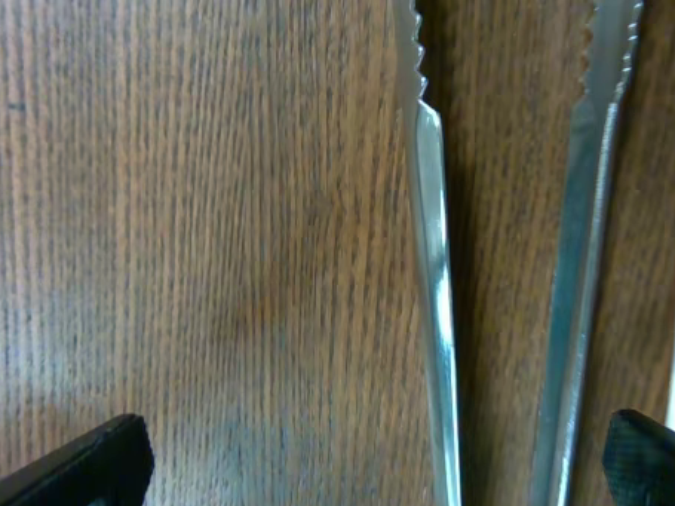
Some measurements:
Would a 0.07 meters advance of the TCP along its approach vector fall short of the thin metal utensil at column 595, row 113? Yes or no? no
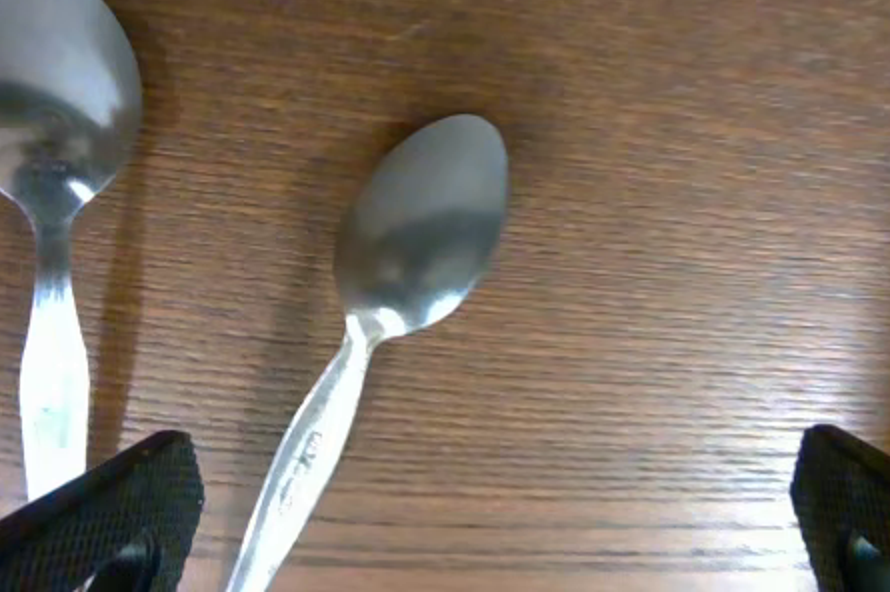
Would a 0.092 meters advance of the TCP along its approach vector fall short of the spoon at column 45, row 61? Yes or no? no
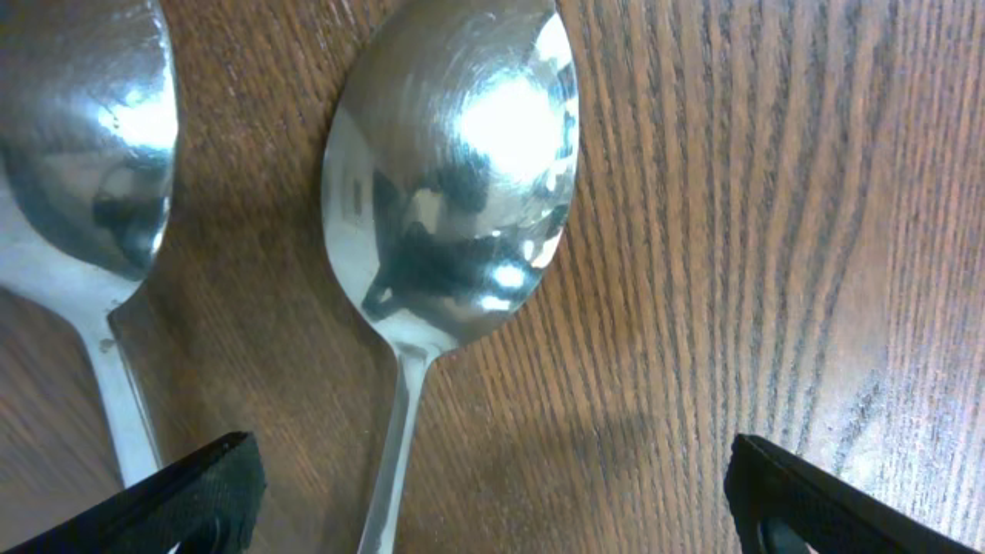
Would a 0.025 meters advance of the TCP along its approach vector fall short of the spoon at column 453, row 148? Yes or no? no
